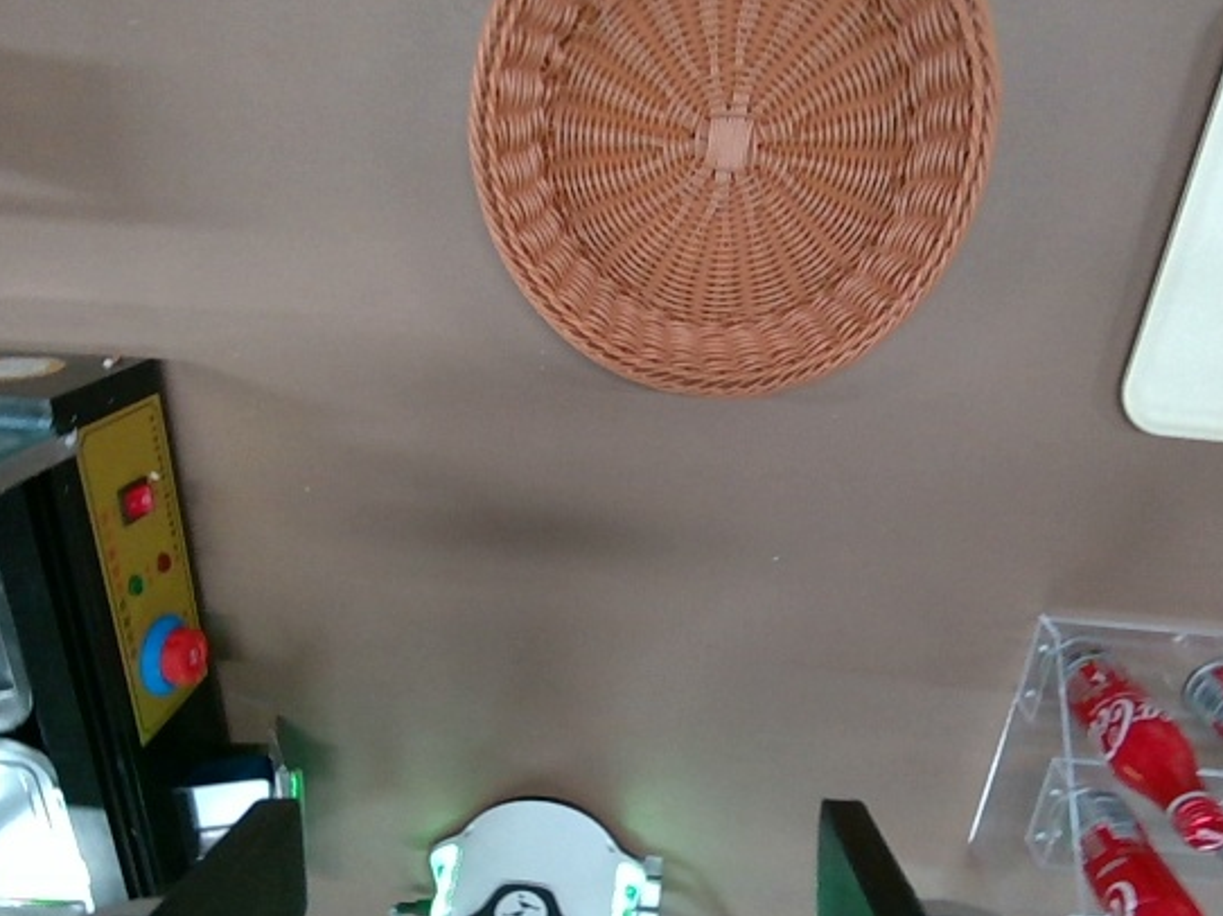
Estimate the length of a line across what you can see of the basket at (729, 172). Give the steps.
True span ≈ 28.6 cm
Edges: (479, 187), (980, 187)
Span in the image = 980 - 479 = 501 px
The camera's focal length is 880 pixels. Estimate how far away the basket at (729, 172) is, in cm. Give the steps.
Distance = focal length * true span / span in the image = 880 * 28.6 / 501 = 50.2 cm
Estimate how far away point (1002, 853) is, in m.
0.748
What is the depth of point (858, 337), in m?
0.533
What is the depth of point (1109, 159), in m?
0.531
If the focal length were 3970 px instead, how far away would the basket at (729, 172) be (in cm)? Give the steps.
Distance = focal length * true span / span in the image = 3970 * 28.6 / 501 = 226.6 cm
